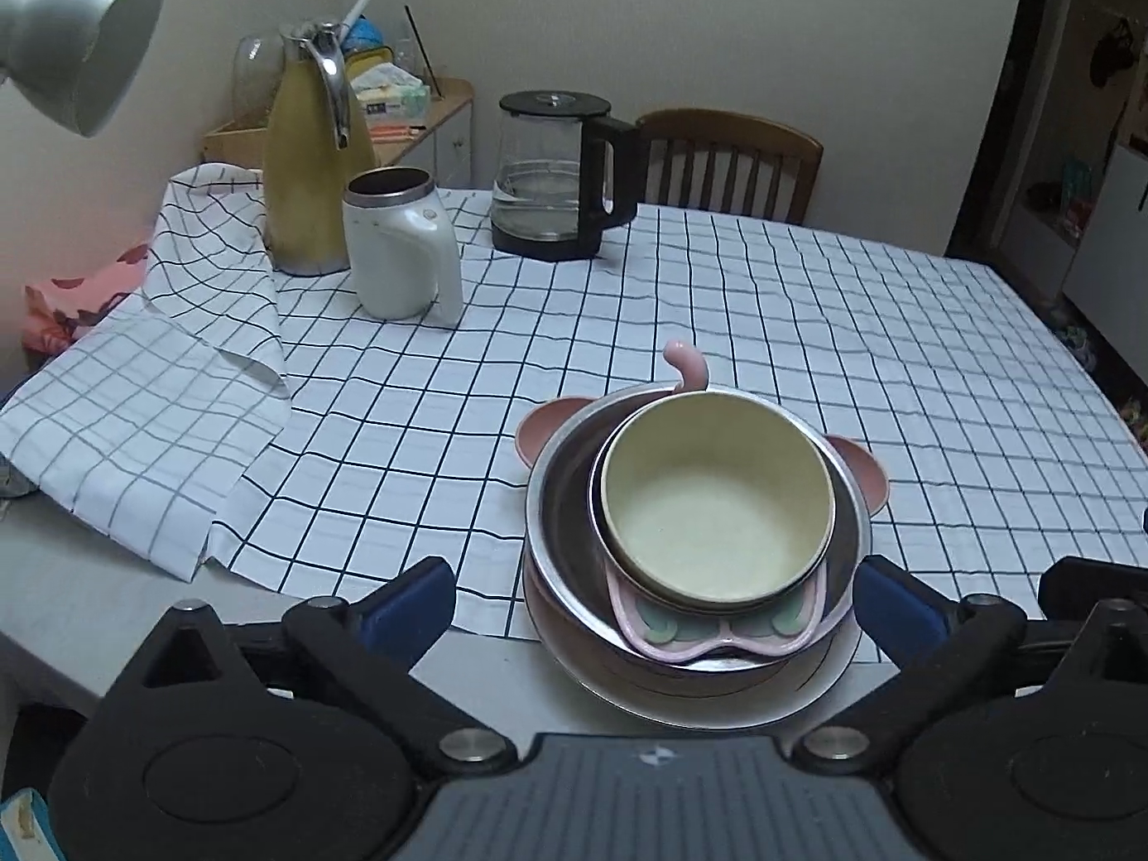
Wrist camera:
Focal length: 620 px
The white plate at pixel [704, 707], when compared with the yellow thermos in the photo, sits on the right.
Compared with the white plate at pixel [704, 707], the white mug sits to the left in the photo.
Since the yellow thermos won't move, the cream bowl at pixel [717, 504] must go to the left in the image to meet it.
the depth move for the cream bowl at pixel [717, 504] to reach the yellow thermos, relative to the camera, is farther
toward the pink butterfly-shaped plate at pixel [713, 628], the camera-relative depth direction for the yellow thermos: closer
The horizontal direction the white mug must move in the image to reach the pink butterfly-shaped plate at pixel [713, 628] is right.
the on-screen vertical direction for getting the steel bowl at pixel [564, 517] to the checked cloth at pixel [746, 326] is up
